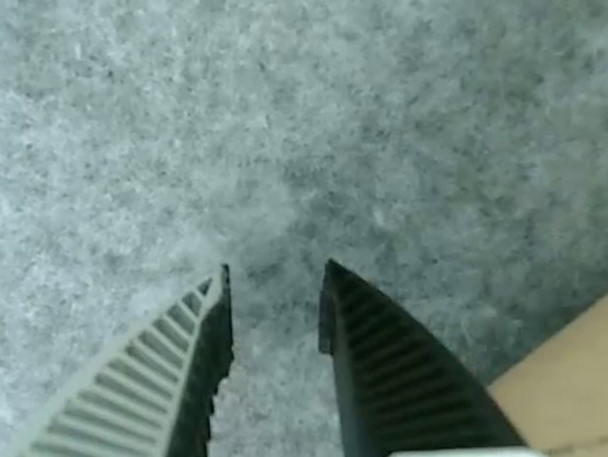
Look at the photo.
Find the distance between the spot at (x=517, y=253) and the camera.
17 centimetres
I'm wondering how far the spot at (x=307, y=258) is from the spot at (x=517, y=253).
6 centimetres
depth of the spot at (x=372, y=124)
16 centimetres
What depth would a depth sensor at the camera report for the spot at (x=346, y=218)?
16 centimetres
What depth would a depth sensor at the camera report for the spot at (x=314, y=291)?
17 centimetres
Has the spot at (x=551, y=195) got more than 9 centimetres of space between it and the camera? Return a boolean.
true
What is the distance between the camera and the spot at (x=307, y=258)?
17 centimetres
